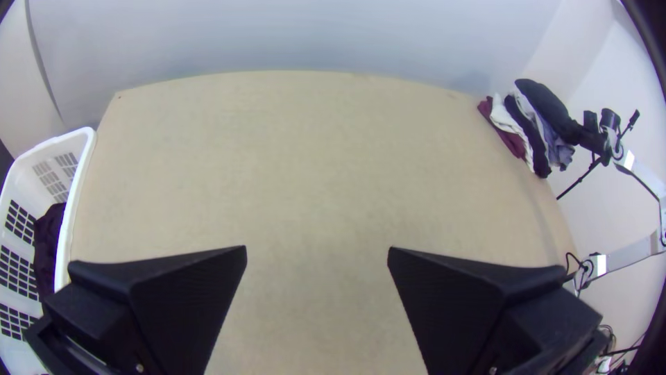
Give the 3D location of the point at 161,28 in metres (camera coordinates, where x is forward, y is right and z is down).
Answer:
(0.391, -0.380, -0.400)

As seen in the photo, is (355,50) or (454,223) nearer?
(454,223)

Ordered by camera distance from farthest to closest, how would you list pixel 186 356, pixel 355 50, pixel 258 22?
pixel 355 50
pixel 258 22
pixel 186 356

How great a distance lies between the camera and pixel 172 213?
27.3 cm

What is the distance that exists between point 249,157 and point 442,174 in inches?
13.54

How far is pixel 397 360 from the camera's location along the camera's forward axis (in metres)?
0.23

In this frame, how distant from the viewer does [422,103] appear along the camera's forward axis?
532 millimetres

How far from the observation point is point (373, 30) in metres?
0.55

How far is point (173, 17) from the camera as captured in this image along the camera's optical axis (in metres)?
0.38

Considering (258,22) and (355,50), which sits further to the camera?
(355,50)

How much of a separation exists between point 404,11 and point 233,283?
0.74m

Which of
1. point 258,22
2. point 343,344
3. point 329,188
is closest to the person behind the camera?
point 343,344

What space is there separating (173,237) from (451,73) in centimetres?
97.0

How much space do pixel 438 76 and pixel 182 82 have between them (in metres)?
0.82

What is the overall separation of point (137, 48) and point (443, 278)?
724 mm

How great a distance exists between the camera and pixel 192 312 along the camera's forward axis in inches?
2.44

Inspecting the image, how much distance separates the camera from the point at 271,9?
44.7 cm

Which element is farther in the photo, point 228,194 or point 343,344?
point 228,194

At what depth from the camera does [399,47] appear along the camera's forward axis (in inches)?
23.98

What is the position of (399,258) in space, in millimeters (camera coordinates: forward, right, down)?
(93, 35, 28)

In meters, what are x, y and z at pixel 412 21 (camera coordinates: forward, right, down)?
(0.528, 0.282, -0.501)

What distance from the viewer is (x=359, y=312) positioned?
0.25 metres

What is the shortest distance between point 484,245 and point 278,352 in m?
0.37
